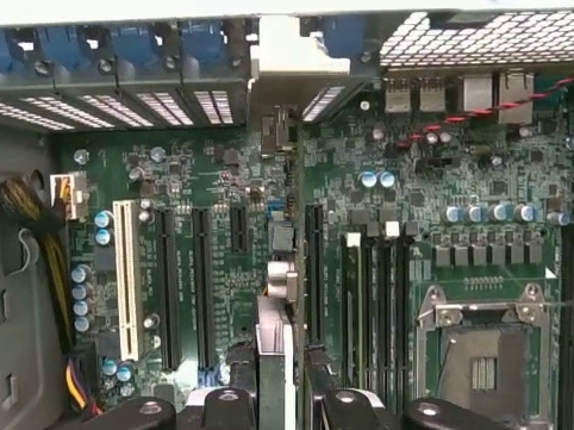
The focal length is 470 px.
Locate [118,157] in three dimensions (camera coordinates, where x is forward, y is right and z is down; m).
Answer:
(0.252, -0.093, -0.031)

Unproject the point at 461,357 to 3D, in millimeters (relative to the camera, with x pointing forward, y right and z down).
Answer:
(271, 98, 81)

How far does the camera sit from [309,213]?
25.5 cm

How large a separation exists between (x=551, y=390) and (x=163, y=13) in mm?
290

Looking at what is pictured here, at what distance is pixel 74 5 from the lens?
103 mm

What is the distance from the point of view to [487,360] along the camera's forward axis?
0.897 feet

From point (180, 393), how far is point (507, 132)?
23.3cm

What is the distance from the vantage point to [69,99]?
162 mm

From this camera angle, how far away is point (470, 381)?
0.893 feet

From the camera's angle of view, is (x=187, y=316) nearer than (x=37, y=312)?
No

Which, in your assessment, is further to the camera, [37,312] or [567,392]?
[567,392]

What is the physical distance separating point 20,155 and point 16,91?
8.0cm

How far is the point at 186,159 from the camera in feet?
0.837

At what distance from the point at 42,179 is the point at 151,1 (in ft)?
0.563

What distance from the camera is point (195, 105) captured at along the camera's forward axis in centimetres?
18.9

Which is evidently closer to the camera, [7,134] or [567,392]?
[7,134]

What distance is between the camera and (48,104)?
16.8 cm

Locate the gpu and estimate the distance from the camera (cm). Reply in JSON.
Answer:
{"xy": [274, 349], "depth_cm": 13.7}
